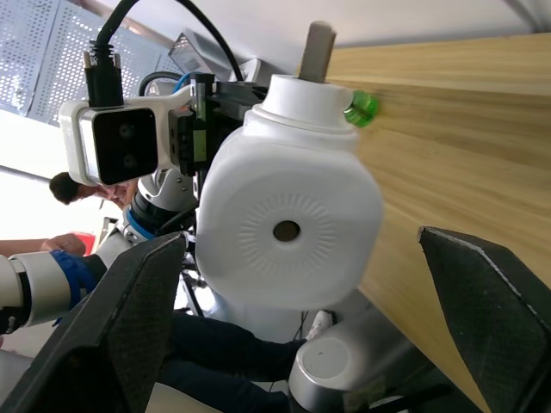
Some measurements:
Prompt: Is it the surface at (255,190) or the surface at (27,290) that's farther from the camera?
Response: the surface at (27,290)

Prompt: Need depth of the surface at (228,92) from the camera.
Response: ~0.196m

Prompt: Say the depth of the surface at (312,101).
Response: ~0.090m

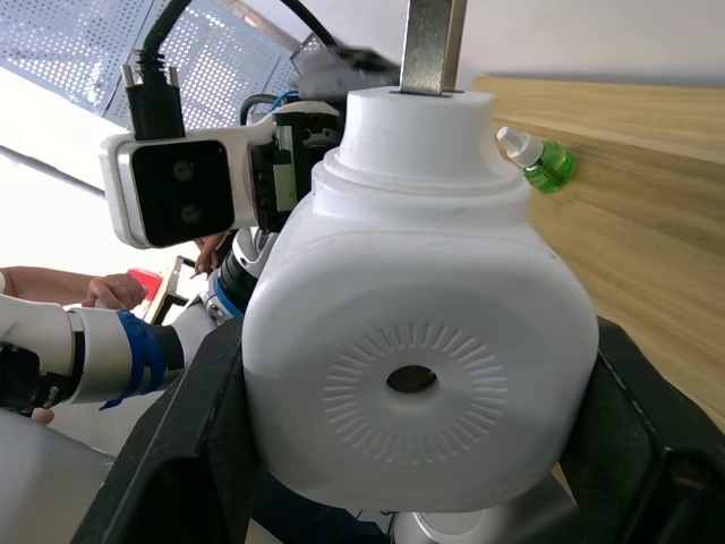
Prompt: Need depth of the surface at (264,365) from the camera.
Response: ~0.069m

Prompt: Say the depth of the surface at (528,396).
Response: ~0.072m

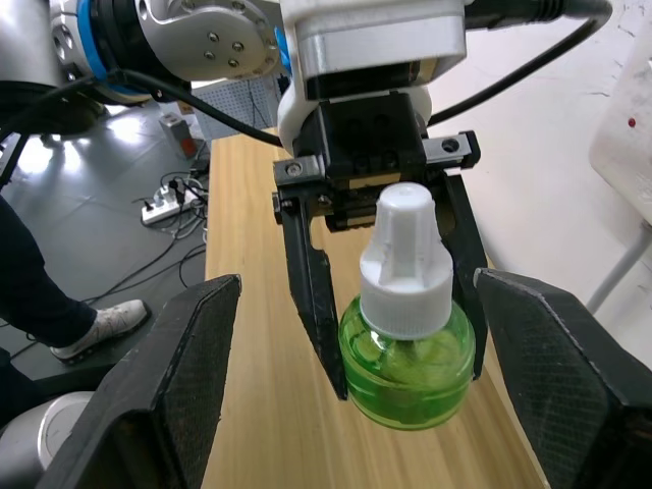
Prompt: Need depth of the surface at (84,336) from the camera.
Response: ~1.062m

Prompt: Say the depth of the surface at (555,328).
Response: ~0.070m

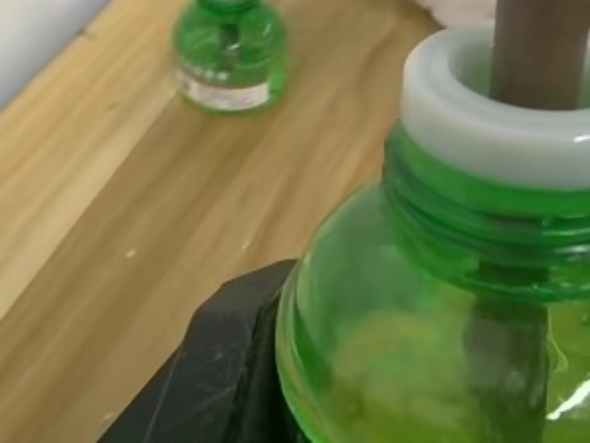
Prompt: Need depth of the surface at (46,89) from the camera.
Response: ~0.328m

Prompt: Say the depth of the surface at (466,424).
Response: ~0.064m

